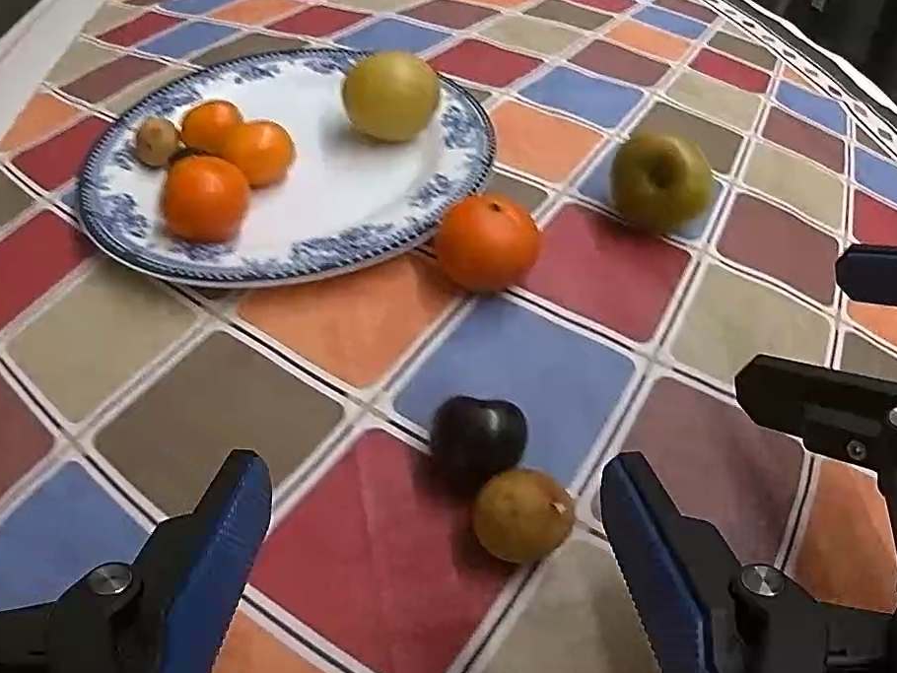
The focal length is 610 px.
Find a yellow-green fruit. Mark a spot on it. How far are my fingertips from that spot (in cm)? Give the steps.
Where the fingertips would meet: pixel (434, 464), depth ≈ 13.1 cm
Yellow-green fruit: pixel (390, 92), depth ≈ 28.1 cm
Forward = object depth − fingertip depth = 28.1 − 13.1 = 15.0 cm
Right of the fingertips ≈ -2.2 cm
Down from the fingertips ≈ -13.9 cm
Total distance = √(forward² + right² + down²) = √(15.0² + (-2.2)² + (-13.9)²) = 20.6 cm
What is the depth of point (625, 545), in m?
0.100
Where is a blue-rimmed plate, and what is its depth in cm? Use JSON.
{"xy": [357, 199], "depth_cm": 27.6}
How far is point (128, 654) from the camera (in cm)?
6.4
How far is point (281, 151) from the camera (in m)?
0.273
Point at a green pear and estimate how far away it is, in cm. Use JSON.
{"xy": [664, 185], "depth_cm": 24.8}
